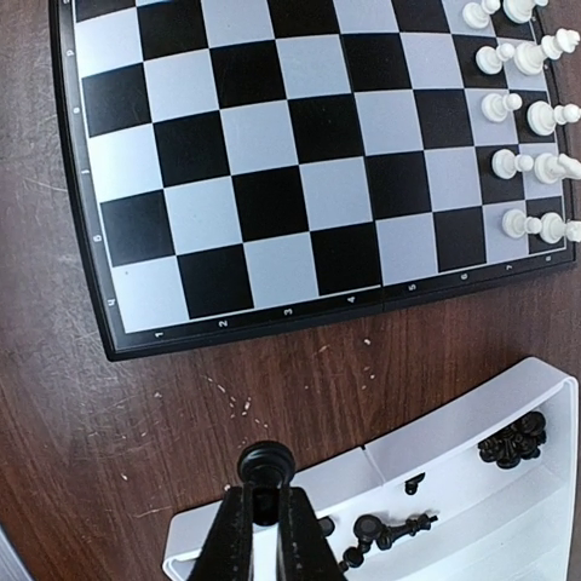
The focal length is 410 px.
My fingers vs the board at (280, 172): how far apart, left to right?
Right: 0.3 in
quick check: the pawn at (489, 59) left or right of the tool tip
Right
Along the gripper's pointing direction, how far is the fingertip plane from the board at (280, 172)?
5.0 in
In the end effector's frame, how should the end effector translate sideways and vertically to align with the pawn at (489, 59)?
Right: 4.7 in; up: 5.1 in
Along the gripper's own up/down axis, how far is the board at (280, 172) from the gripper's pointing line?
Up: 2.4 in
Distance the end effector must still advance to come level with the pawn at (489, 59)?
5.6 in
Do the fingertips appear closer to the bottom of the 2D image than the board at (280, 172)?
Yes
